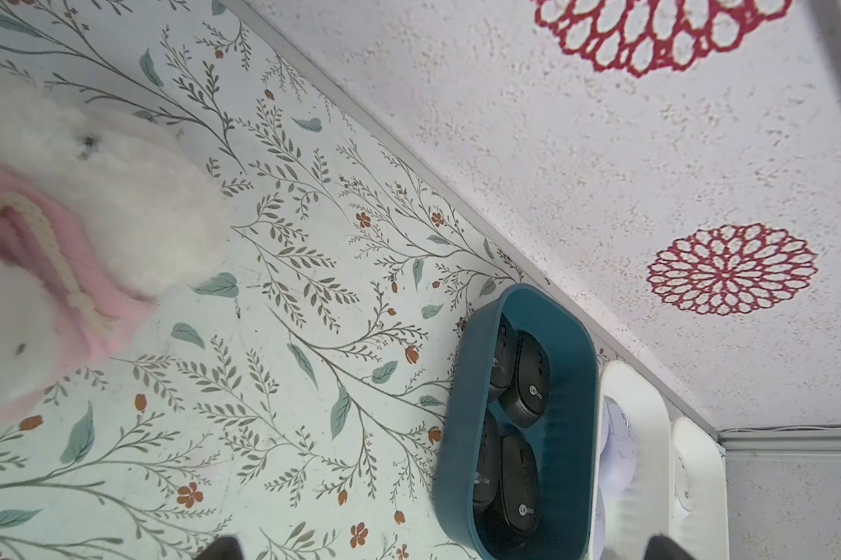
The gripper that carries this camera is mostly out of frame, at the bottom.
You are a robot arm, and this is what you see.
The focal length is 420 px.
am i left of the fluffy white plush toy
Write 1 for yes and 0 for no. 0
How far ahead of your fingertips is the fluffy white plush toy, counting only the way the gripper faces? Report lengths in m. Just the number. 0.108
